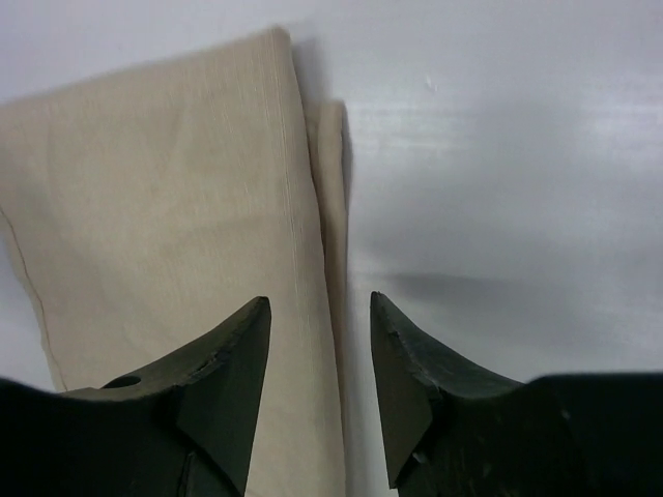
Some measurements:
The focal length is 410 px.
* **range the spot at pixel column 420, row 132 to the spot at pixel column 3, row 371 (cm):** 43.6
* **the spot at pixel column 27, row 17 camera distance (cm):** 25.2
* **camera range to the spot at pixel column 420, row 132 (cm):** 16.1
* **depth of the spot at pixel column 96, row 302 (cm):** 28.3
